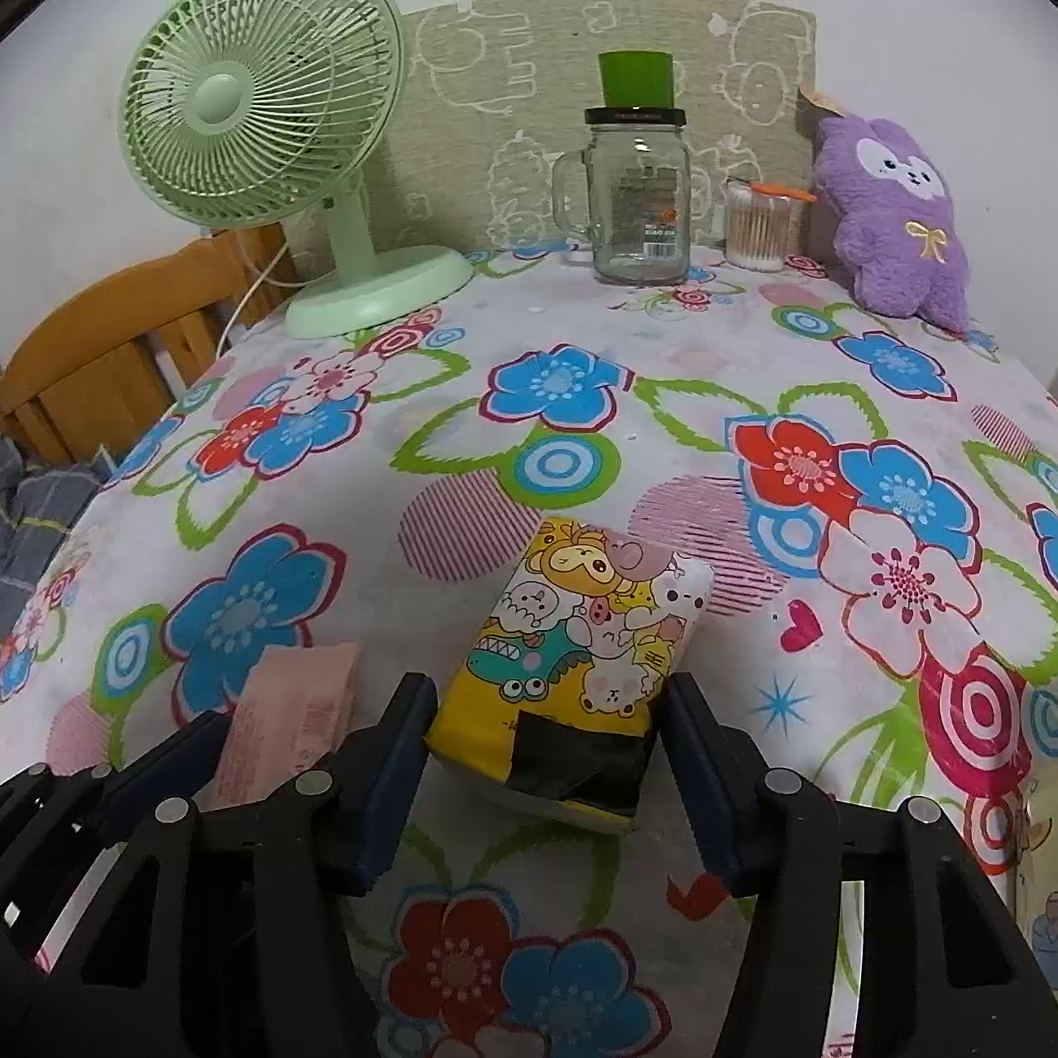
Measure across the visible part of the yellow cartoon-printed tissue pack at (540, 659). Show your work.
Physical span ≈ 4.4 cm
Opposite edges: (477, 638), (653, 698)
Span in pixels = √((653 - 477)² + (698 - 638)²) = 186 px
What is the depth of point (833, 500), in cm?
17.1
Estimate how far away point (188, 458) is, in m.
0.248
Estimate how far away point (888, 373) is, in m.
0.234
